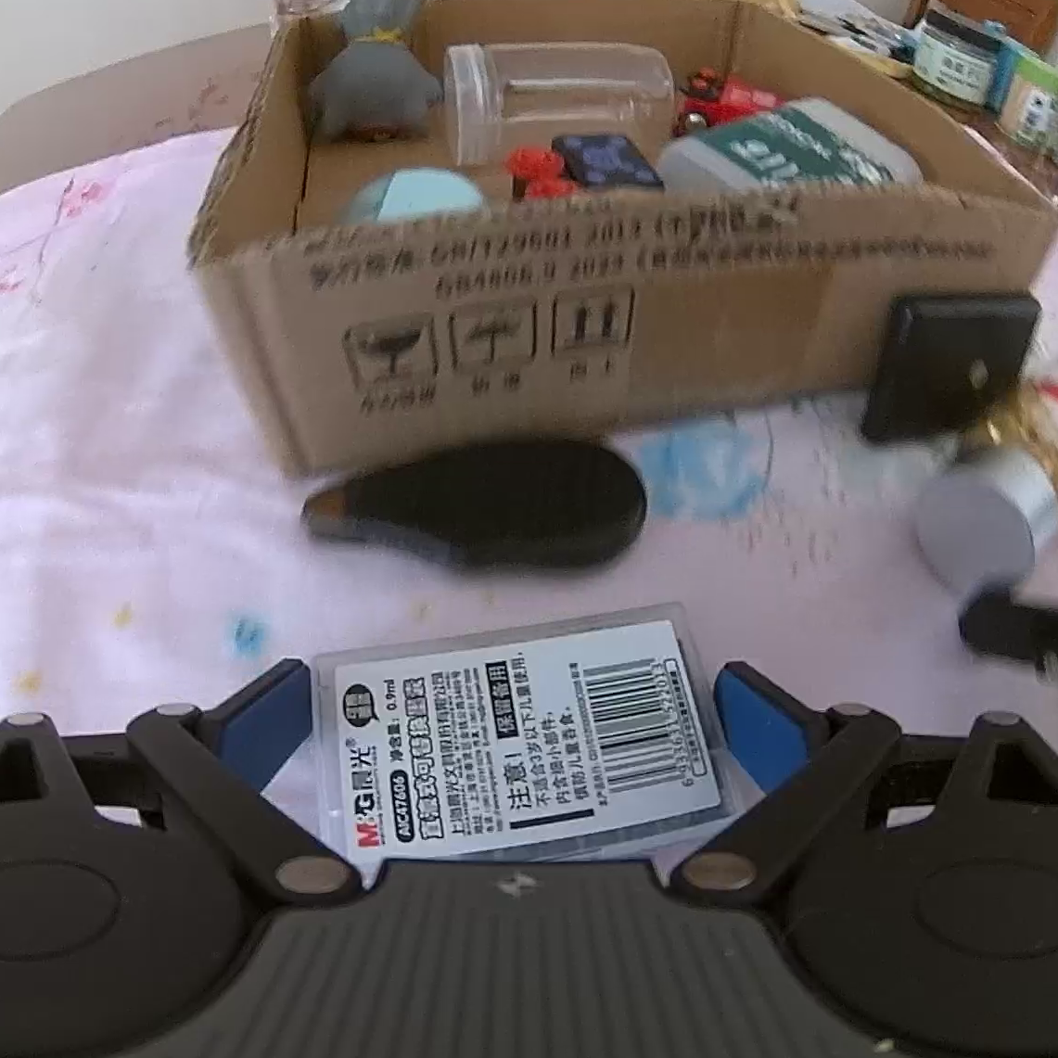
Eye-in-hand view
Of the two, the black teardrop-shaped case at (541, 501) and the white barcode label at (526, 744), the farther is the black teardrop-shaped case.
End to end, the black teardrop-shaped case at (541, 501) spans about 9 cm.
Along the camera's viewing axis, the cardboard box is 15 cm out.
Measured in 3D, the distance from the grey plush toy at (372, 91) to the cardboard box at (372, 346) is 18 cm.
